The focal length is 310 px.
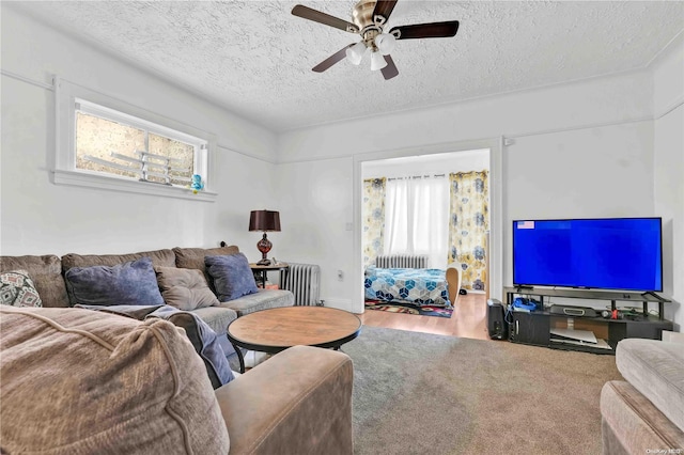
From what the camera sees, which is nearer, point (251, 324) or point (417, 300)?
point (251, 324)

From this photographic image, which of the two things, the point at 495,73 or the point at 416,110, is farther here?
the point at 416,110

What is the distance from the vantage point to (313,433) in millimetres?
950

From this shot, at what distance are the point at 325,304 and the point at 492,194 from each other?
2.62 metres

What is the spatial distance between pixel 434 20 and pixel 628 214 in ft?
8.65

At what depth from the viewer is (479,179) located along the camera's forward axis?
5.74 meters

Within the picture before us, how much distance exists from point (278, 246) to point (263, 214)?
3.28ft

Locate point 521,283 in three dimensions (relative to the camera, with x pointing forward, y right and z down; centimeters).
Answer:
(318, 183, 57)

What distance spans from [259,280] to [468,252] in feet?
12.6

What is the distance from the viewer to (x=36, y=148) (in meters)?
2.27

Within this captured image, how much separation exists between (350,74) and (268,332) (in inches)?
98.8

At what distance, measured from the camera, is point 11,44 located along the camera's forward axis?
7.03ft

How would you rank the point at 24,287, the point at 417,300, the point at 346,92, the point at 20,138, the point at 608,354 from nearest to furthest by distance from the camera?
1. the point at 24,287
2. the point at 20,138
3. the point at 608,354
4. the point at 346,92
5. the point at 417,300

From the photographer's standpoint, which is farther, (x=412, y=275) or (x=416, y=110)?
(x=412, y=275)

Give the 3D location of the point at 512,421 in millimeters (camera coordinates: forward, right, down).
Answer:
(1753, 962, 1094)

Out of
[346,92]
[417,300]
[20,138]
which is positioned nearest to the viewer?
[20,138]

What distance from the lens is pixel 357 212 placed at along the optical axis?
4277 mm

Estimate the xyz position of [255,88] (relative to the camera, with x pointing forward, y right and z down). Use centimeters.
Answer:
(333, -92, -150)

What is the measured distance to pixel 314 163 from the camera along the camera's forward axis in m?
4.55

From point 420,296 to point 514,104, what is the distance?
275 centimetres

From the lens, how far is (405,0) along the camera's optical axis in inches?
81.9

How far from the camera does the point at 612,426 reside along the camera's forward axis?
43.4 inches

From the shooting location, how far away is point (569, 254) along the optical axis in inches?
118
